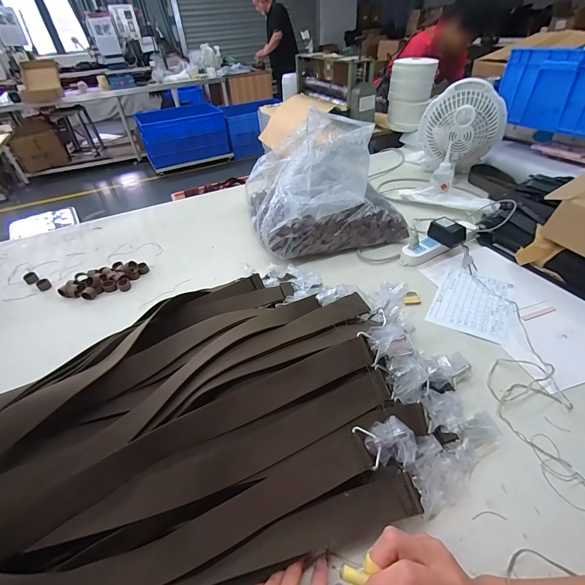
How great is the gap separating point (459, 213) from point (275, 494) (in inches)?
34.42

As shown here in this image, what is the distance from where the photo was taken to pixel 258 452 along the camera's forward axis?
382 mm

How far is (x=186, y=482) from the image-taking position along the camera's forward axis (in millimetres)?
358

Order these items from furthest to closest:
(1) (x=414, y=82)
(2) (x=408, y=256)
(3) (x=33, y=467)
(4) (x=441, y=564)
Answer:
(1) (x=414, y=82)
(2) (x=408, y=256)
(3) (x=33, y=467)
(4) (x=441, y=564)

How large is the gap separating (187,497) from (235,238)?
0.68 metres

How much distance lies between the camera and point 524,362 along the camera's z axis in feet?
1.76

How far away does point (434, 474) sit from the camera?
0.39m

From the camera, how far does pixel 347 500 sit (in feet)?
1.21

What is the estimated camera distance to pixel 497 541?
1.159 ft

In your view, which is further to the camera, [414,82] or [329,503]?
[414,82]

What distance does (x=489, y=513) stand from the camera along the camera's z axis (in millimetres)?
375

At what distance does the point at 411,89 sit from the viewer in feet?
4.35

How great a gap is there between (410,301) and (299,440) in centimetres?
40.6

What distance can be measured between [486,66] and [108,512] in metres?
1.69

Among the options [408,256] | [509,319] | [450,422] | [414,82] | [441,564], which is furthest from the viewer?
[414,82]

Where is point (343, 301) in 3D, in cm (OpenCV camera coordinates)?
(7.9, 1.4, 49.1)

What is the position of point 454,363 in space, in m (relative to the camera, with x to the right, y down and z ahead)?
(0.269, 0.118, 0.525)

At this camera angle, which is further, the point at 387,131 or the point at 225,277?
the point at 387,131

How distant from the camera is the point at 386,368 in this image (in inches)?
16.93

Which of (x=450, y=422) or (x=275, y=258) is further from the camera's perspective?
(x=275, y=258)

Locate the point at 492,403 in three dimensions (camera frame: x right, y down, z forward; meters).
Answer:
(0.308, 0.172, 0.486)

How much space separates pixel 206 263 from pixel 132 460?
1.772ft

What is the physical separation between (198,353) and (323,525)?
263 millimetres
